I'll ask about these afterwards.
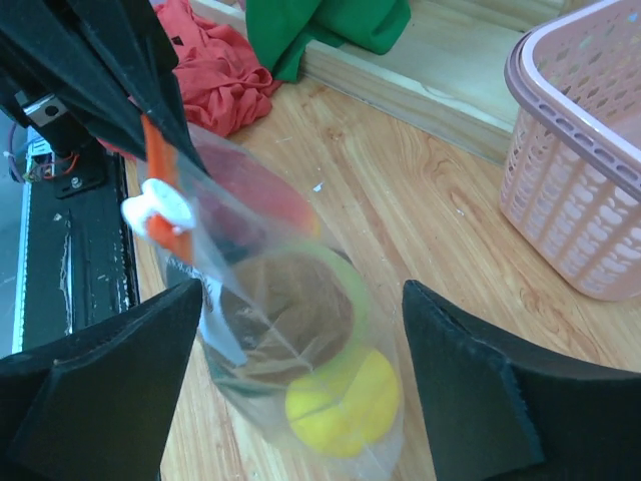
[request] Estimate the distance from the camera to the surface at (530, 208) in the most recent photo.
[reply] 34 cm
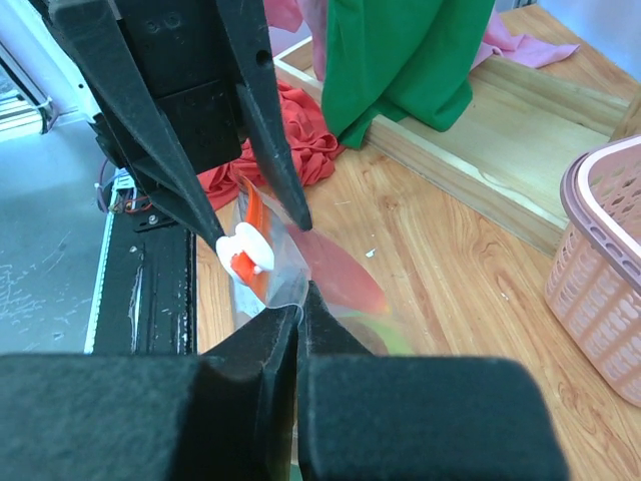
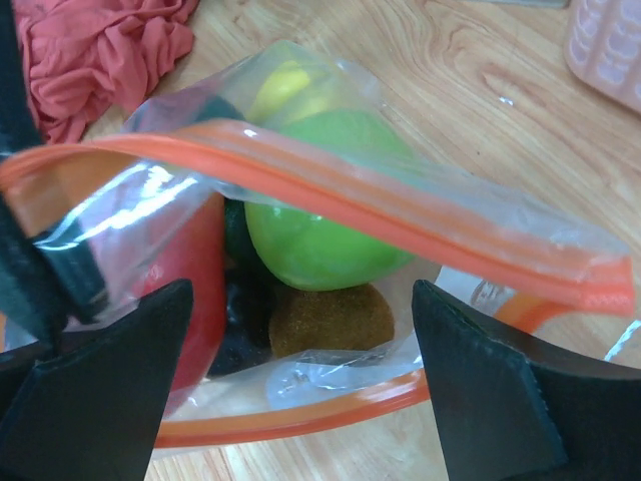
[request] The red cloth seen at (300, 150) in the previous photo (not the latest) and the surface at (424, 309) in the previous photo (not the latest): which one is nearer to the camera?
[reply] The surface at (424, 309) in the previous photo (not the latest)
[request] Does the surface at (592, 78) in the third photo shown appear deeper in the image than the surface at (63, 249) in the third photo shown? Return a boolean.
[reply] True
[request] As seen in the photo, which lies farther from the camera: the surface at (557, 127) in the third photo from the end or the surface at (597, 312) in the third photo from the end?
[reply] The surface at (597, 312) in the third photo from the end
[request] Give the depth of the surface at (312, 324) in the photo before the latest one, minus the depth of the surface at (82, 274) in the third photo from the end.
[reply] -35 cm
